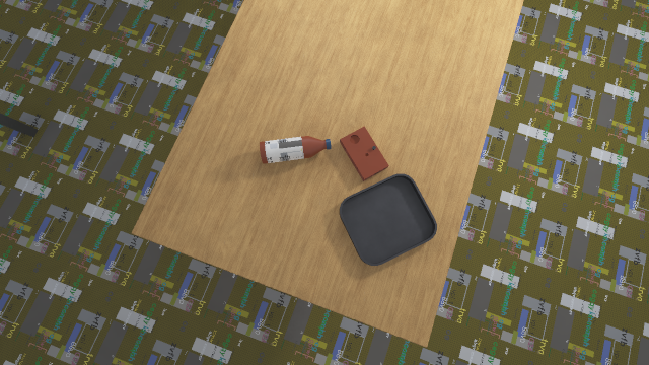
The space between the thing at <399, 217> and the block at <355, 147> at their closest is 0.023 metres.
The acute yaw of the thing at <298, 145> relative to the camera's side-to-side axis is 8 degrees.
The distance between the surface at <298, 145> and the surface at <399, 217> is 0.345 metres.
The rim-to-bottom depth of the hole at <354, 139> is 0.008 metres.
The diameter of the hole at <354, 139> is 0.028 metres.
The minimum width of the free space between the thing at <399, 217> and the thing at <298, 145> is 0.143 metres.
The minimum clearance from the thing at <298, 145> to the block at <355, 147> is 0.030 metres.
